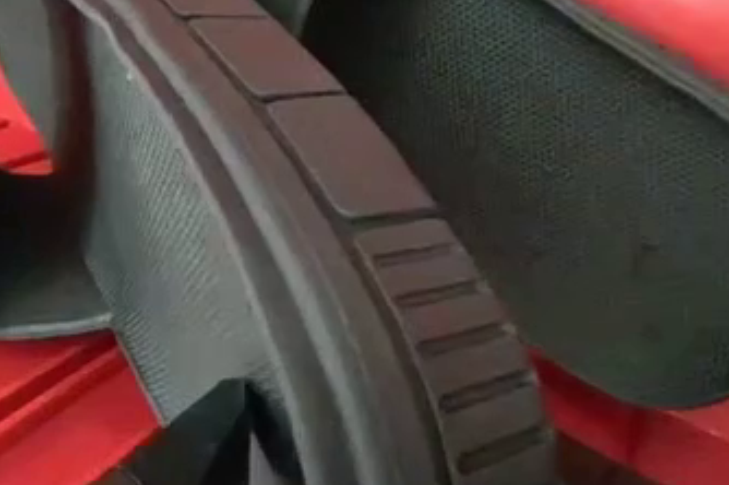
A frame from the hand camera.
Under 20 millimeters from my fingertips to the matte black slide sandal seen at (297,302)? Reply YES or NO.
NO.
